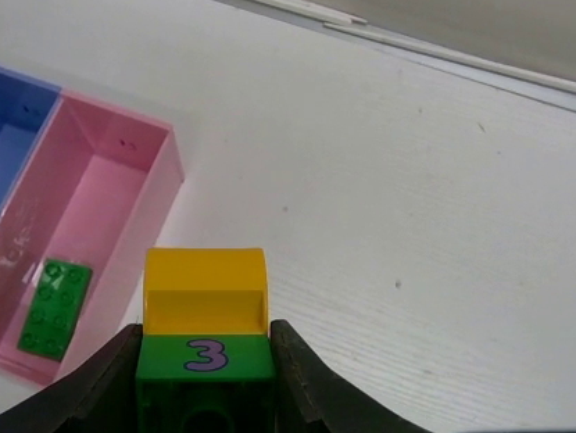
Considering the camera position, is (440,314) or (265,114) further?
(265,114)

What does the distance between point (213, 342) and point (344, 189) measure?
27.9cm

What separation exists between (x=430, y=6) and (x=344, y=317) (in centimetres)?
24.7

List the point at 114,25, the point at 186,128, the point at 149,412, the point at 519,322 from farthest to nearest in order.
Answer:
the point at 114,25 → the point at 186,128 → the point at 519,322 → the point at 149,412

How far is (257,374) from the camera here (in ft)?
0.387

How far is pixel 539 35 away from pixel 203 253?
1.249 ft

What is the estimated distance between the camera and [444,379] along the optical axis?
0.360 m

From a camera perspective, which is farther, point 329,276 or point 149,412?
point 329,276

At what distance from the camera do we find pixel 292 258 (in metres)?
0.379

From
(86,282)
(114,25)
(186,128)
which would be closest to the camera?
(86,282)

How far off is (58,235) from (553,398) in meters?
0.346

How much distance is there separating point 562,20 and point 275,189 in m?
0.232

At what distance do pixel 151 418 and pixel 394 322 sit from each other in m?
0.276

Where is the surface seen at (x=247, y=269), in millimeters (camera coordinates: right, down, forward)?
(-11, 14, 143)

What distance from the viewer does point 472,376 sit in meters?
0.362

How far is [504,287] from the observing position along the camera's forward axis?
383 mm

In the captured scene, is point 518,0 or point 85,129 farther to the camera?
point 518,0

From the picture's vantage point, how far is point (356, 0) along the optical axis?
46.3 cm

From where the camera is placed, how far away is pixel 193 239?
37.9cm

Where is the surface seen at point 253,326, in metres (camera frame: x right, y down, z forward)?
(-0.009, 0.028, 0.140)

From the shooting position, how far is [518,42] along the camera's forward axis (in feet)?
1.459

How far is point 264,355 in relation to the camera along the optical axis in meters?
0.126

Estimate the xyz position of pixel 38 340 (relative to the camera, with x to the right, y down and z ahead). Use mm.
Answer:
(-161, 80, 335)
